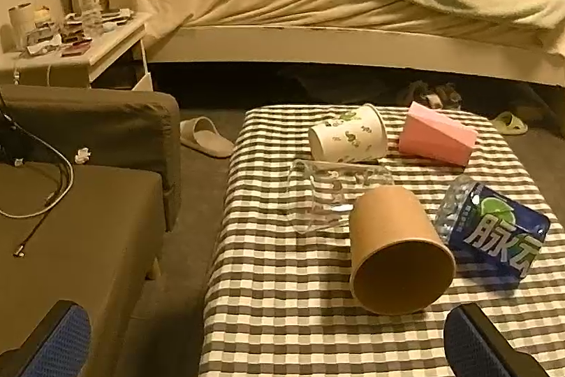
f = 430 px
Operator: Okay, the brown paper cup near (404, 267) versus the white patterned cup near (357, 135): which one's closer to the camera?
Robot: The brown paper cup
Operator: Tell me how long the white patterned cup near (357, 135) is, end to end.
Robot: Approx. 3.7 in
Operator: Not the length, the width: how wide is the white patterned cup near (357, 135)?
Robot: Approx. 2.3 in
